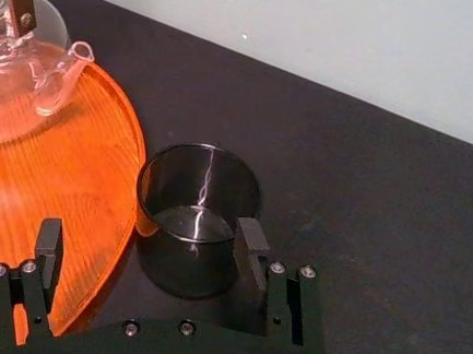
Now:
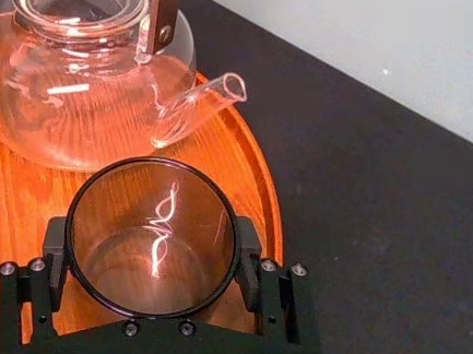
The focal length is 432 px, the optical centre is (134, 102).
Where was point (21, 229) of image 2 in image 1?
out of view
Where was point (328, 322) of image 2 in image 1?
[187, 223]
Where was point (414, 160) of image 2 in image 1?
[265, 100]
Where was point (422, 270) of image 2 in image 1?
[262, 176]
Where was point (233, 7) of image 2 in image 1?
[123, 3]
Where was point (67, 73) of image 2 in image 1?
out of view
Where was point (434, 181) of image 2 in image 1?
[279, 113]
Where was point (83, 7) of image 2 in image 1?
out of view
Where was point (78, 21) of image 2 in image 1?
out of view
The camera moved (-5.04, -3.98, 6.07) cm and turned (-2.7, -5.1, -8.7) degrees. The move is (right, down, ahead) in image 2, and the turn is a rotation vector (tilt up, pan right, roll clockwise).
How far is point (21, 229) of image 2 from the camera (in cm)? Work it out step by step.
Match in image 1: out of view, so can't triangulate
Depth ≈ 24.0 cm
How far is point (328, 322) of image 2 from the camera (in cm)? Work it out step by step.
Match in image 1: (187, 223)
Lens distortion: small
Corrected for the turn = (187, 223) rotated by (2.7, 5.1, 8.7) degrees = (208, 212)
Disparity in x = 208 - 328 = -120 px
Pixels from centre = 208 - 134 = 74 px
Depth = (focal length * move right - pixels from centre * move ahead) / disparity = (432 * (-5.04) - 74 * 6.07) / (-120) = (-2177.28 - 449.18) / (-120) = -2626.46 / (-120) = 21.9 cm
